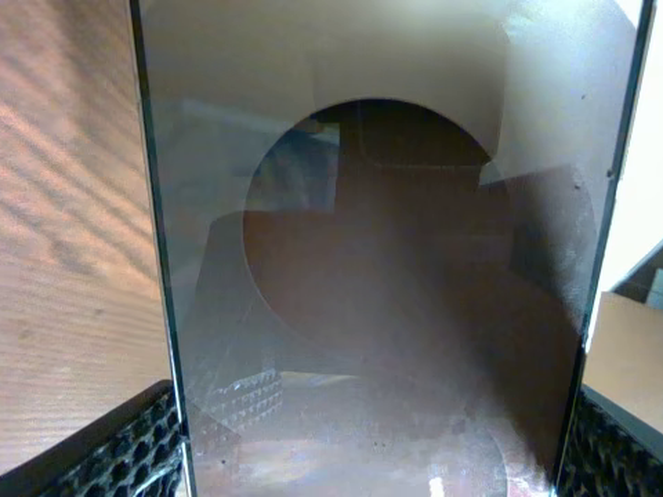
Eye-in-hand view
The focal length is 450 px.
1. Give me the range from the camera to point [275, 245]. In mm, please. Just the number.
79
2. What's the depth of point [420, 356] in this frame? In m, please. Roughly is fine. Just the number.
0.08
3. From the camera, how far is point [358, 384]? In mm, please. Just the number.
87
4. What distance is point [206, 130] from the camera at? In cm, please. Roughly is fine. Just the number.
7
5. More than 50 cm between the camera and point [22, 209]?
Nope.
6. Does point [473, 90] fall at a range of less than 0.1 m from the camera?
Yep.
